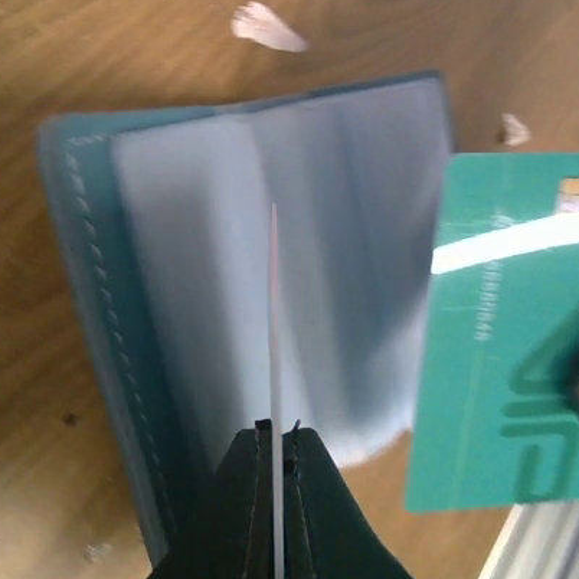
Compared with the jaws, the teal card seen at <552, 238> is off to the right.
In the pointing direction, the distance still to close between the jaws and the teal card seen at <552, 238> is 1.1 in.
